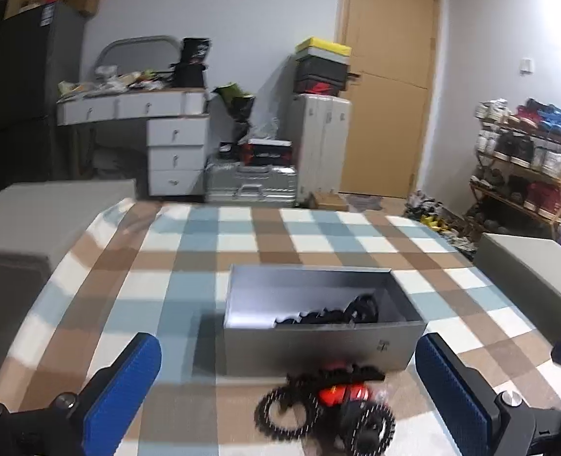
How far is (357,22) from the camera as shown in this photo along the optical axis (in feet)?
6.12

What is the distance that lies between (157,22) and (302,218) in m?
1.99

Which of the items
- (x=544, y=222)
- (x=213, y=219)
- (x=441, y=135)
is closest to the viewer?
(x=213, y=219)

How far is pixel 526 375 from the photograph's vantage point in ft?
0.79

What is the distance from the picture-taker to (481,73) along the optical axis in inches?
64.66

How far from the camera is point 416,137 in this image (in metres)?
2.32

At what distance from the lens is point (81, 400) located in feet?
0.19

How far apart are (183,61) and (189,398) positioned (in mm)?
1753

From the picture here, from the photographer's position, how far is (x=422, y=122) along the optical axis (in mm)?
2274

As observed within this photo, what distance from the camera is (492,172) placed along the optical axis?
143.9cm

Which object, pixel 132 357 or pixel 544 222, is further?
pixel 544 222

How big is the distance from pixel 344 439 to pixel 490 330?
28.5 centimetres

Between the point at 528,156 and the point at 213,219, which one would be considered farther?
the point at 528,156

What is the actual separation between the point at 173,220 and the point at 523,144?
1.60 m

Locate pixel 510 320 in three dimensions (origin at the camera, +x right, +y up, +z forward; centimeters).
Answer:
(34.9, -13.3, 34.1)

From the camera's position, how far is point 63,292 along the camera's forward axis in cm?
30.5

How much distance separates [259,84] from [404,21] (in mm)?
1333

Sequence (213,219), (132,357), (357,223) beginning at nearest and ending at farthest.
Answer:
(132,357) < (213,219) < (357,223)

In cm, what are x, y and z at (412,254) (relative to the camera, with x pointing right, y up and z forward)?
(24.5, -4.7, 51.9)

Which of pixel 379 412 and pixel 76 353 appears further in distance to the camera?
pixel 76 353

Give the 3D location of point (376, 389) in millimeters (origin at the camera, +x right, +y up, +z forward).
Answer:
(89, -149, 241)

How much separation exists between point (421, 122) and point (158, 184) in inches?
83.55

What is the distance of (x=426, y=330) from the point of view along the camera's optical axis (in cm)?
32.4
